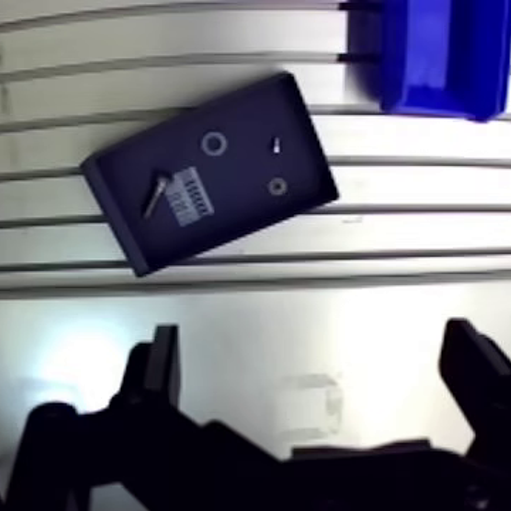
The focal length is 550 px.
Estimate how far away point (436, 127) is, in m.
0.494
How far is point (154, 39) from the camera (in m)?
0.461
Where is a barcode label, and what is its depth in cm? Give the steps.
Location: (189, 200)
Edge pixels: (176, 174), (198, 220)
Apparent size = √((198 − 176)² + (220 − 174)²) = 51 px
True size ≈ 5.0 cm
Distance = focal length × true size / apparent size = 550 × 5.0 / 51 = 53.9 cm
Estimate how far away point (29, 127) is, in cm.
49.8
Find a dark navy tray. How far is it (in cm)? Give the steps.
Location: (234, 151)
Edge pixels: (106, 216), (316, 132)
Apparent size = √((316 − 106)² + (216 − 132)²) = 226 px
True size ≈ 20.9 cm
Distance = focal length × true size / apparent size = 550 × 20.9 / 226 = 50.9 cm
